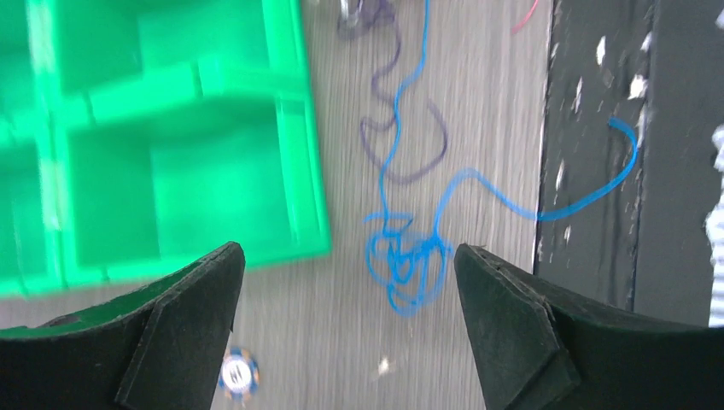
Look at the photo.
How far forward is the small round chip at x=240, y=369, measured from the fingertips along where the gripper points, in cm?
1.1 cm more.

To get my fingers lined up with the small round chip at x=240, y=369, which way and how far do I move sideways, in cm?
Probably 9.8 cm to the left.

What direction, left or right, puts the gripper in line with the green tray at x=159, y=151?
From what I can see, left.

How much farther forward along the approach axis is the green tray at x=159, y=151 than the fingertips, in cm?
Still 16.8 cm.

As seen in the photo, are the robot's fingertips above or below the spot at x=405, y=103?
In the photo, the robot's fingertips are below the spot at x=405, y=103.

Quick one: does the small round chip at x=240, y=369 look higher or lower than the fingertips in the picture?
The small round chip at x=240, y=369 is lower in the picture.

